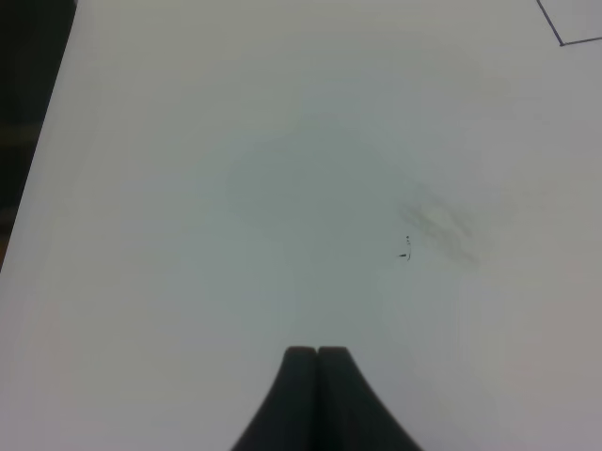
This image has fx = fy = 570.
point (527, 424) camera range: 31.5 cm
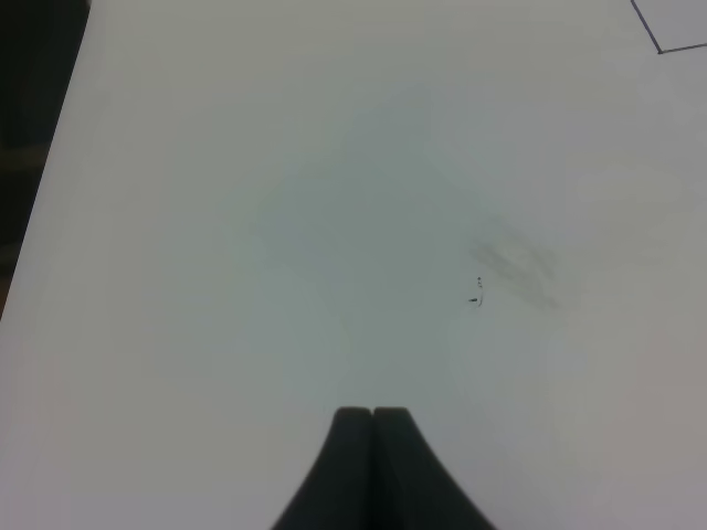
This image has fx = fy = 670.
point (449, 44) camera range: 50.4 cm
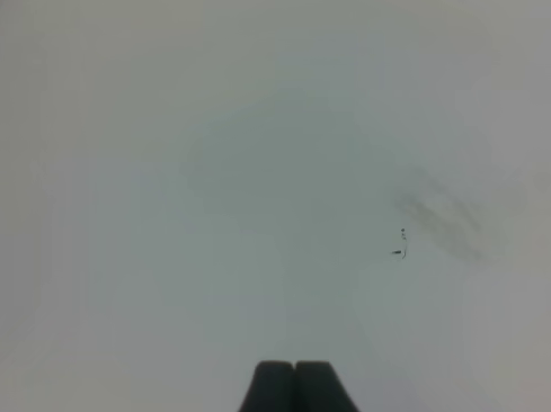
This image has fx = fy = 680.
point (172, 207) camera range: 41.7 cm
